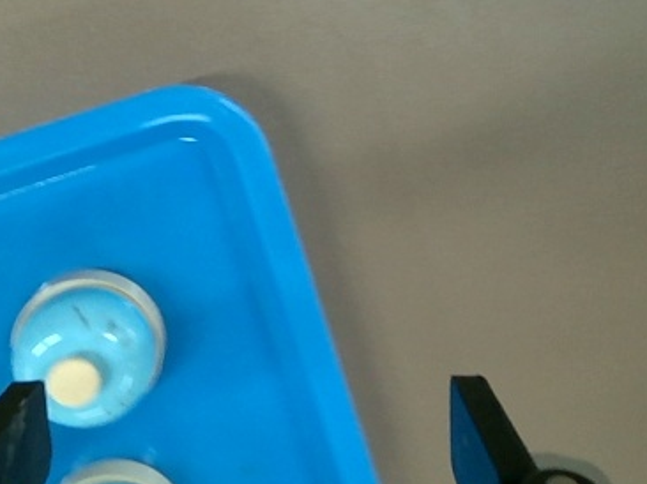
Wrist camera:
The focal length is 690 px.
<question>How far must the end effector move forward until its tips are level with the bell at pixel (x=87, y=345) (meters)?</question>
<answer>0.110 metres</answer>
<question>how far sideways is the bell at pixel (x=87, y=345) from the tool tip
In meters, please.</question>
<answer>0.072 metres to the left</answer>
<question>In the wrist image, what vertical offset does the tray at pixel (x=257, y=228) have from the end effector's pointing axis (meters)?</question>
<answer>0.009 metres up</answer>
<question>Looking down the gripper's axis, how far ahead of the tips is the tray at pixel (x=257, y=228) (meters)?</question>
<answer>0.124 metres</answer>
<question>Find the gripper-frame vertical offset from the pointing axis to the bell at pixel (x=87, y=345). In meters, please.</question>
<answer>0.036 metres down</answer>
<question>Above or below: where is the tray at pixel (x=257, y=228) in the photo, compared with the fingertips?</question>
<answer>above</answer>
